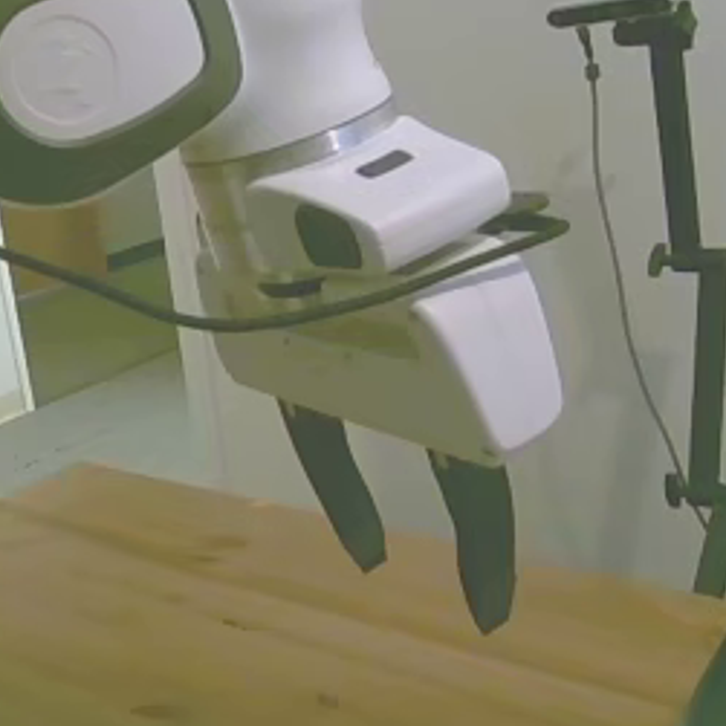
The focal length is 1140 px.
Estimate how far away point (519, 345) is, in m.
0.398
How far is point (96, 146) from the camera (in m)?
0.370
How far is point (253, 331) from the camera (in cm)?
51.9
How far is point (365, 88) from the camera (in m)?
0.422
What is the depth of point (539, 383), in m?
0.403
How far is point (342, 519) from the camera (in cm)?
54.4
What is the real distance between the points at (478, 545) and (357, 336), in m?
0.100
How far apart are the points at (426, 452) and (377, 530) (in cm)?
11.2
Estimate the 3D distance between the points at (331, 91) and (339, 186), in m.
0.038
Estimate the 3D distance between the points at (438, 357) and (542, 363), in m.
0.037
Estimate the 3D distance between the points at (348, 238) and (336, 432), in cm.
16.3
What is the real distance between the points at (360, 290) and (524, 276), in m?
0.058
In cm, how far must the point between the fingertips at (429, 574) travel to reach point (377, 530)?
4.1
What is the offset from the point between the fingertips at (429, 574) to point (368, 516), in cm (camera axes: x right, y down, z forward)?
-2.5, -2.2, 3.0
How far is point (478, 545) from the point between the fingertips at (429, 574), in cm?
6.5
